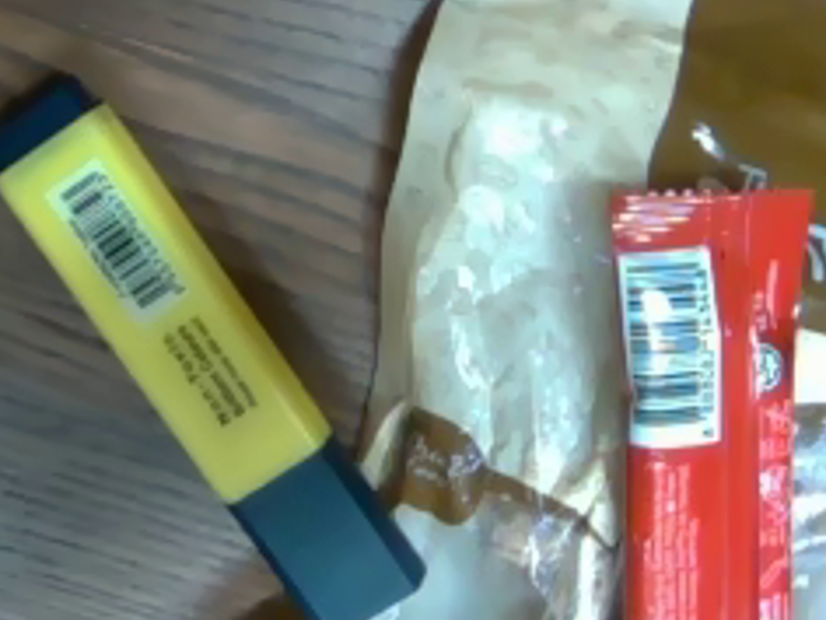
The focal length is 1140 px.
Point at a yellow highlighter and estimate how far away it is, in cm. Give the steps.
Pixel: (82, 190)
Edge pixels: (24, 104), (376, 613)
Apparent span = √((376 − 24)² + (613 − 104)²) = 619 px
Actual span ≈ 11.6 cm
Distance from the camera = focal length × actual span ÷ apparent span = 1140 × 11.6 ÷ 619 = 21.4 cm
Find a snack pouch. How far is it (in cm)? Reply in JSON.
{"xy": [635, 68], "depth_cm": 20.2}
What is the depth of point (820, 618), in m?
0.213
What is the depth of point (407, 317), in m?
0.206
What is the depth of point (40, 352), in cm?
22.7
